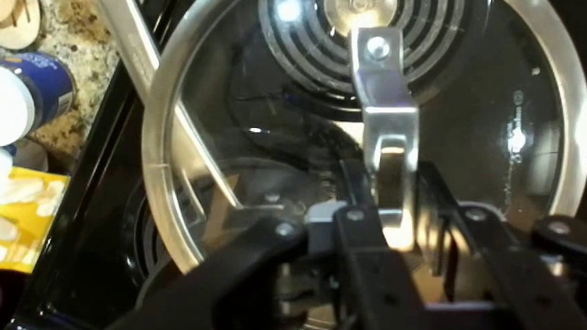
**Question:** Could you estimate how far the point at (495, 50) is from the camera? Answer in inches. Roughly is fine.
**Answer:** Estimated at 8 inches.

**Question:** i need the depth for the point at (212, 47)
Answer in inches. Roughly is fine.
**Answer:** 8 inches.

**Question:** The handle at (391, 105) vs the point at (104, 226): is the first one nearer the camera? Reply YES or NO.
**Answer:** YES

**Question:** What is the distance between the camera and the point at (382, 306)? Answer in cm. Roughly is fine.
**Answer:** Close to 9 centimetres.

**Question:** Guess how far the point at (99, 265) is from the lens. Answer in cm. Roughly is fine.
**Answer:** Roughly 48 centimetres from the viewpoint.

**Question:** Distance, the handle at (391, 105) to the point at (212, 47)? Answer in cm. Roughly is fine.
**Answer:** That's roughly 8 centimetres.

